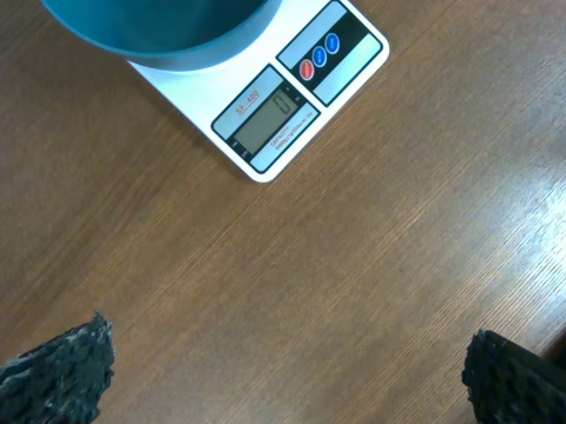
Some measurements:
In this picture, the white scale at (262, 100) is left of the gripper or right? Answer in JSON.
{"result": "left"}

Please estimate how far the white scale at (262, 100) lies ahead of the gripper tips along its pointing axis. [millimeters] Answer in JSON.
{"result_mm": 232}

